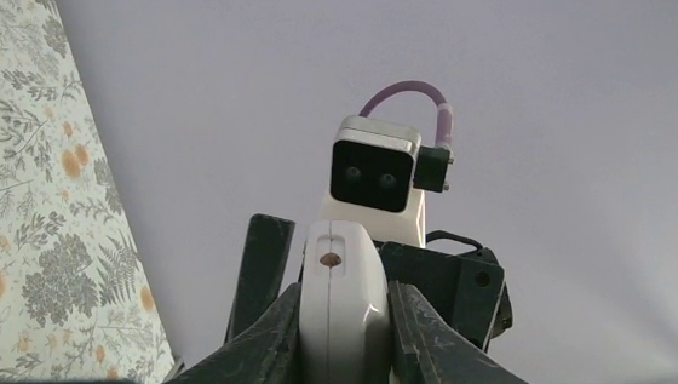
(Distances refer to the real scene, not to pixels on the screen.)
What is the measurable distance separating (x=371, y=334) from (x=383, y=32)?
76.8 cm

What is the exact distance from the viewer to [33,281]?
566 millimetres

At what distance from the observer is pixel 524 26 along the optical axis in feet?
2.67

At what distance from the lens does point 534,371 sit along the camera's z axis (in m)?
0.88

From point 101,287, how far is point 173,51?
14.71 inches

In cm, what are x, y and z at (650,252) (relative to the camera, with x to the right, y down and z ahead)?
(53.1, 10.3, 85.2)

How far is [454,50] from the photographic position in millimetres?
823

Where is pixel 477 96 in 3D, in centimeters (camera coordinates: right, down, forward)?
(22.1, -15.1, 83.0)

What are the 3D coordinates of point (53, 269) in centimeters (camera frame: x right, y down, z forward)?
(-32.7, 9.0, 60.6)

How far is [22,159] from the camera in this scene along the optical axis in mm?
609

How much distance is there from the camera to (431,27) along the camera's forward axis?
0.82m

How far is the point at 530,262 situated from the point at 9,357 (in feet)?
2.42

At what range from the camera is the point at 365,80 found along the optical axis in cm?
83.2

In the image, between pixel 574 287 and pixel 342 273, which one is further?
pixel 574 287

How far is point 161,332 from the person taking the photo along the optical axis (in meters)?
0.84

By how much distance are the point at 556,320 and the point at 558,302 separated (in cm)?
3.3

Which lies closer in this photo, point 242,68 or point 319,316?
point 319,316

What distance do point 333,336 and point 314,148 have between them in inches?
29.45

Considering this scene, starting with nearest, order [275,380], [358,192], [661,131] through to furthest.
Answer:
1. [275,380]
2. [358,192]
3. [661,131]

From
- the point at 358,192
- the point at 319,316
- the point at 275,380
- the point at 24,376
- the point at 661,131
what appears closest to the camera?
the point at 275,380

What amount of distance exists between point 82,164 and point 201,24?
10.81 inches

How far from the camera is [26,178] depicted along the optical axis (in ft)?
1.99

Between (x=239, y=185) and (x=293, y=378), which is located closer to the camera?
(x=293, y=378)
